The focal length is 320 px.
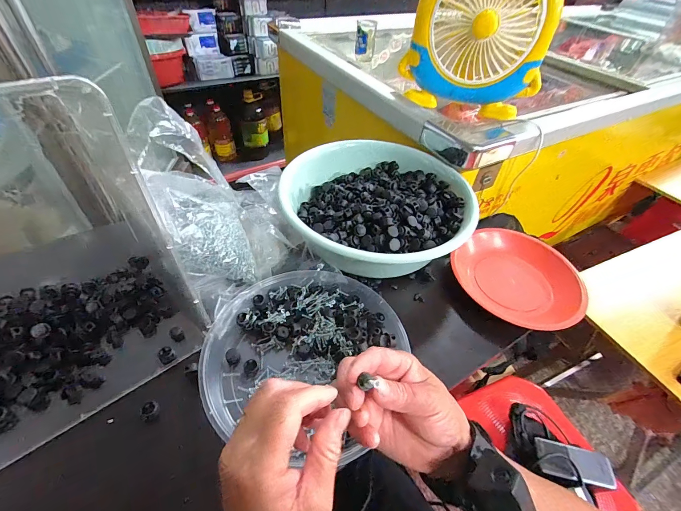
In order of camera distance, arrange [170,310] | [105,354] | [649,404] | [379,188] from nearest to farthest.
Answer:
[105,354] < [170,310] < [379,188] < [649,404]

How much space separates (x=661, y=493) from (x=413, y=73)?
1528 mm

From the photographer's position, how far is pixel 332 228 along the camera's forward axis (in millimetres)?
474

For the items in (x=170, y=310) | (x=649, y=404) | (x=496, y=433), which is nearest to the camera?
(x=170, y=310)

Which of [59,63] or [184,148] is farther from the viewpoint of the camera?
[59,63]

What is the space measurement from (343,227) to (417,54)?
41.4 centimetres

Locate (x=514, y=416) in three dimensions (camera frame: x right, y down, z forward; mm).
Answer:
(334, 310, 614)

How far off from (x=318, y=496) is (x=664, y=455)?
5.015 ft

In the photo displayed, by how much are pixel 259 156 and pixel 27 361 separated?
176.1 cm

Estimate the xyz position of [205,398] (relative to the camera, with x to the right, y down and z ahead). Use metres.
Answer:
(-0.137, 0.145, 0.325)

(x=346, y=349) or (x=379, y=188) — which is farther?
(x=379, y=188)

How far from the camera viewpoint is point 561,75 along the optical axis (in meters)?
1.068

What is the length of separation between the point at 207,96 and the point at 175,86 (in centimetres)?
20.5

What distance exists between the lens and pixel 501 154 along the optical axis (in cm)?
58.5

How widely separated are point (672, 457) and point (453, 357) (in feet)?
4.324

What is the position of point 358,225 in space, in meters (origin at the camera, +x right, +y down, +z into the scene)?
(0.026, -0.042, 0.452)

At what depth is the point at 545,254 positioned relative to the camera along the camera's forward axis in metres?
0.534

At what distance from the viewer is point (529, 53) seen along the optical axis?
1.912ft

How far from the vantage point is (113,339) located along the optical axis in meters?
0.395

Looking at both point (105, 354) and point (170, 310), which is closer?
point (105, 354)

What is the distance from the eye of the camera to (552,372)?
4.146 ft

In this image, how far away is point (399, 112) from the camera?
62.9 centimetres

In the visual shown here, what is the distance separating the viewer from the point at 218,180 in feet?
1.508
